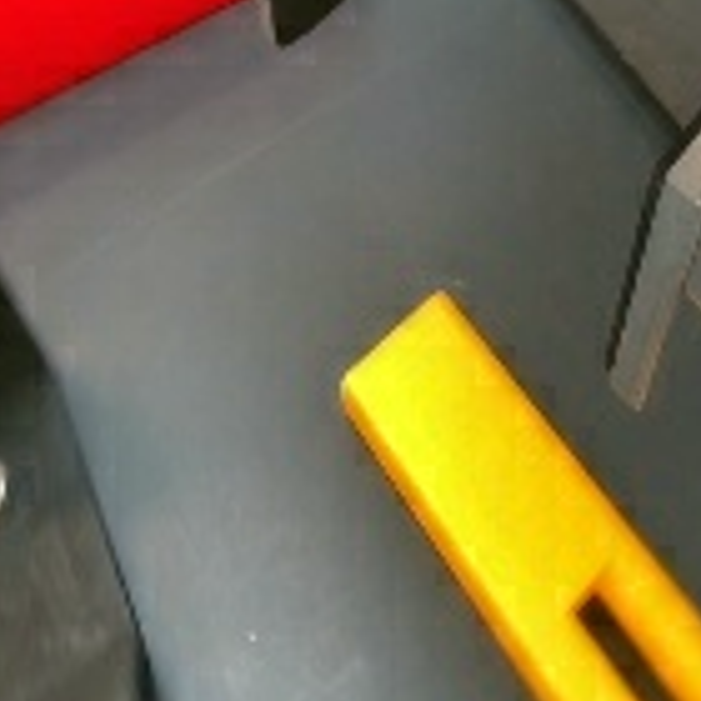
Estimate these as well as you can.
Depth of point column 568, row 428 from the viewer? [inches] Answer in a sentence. The camera is separated from point column 568, row 428 by 8.8 inches.
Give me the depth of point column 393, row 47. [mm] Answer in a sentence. From where the picture was taken, point column 393, row 47 is about 294 millimetres away.
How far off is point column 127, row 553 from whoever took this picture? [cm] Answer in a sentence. From the viewpoint of this photo, point column 127, row 553 is 22.1 centimetres away.
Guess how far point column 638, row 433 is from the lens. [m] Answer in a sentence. Point column 638, row 433 appears at a camera distance of 0.221 metres.
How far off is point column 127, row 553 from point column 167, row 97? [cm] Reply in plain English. Straight-line distance, point column 167, row 97 to point column 127, row 553: 13.3 centimetres.
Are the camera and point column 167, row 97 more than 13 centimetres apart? yes
